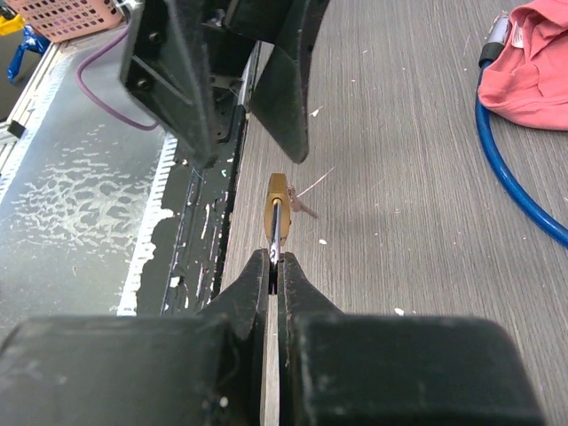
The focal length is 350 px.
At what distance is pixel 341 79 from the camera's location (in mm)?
482

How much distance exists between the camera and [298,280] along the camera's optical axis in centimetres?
10.7

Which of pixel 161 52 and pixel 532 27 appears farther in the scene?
pixel 532 27

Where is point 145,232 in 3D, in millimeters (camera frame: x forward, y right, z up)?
(468, -181, -21)

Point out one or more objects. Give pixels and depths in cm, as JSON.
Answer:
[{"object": "small brass padlock", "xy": [278, 196], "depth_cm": 16.7}]

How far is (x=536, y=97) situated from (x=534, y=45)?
75 mm

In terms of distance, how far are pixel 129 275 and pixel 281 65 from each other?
329 millimetres

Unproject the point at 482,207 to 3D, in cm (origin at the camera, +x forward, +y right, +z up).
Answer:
(33.8, 19.9, 1.0)

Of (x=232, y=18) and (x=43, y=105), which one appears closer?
(x=232, y=18)

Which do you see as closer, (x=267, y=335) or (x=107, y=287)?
(x=267, y=335)

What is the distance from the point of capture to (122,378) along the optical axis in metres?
0.03

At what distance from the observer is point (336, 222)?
383 mm

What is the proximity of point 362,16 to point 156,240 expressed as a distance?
44.9cm

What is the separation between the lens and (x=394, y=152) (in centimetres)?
40.0

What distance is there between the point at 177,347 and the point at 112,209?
0.53m

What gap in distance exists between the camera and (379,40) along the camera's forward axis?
1.614 ft

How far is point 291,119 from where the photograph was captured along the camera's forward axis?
0.25 m

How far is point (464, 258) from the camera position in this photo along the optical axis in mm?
322
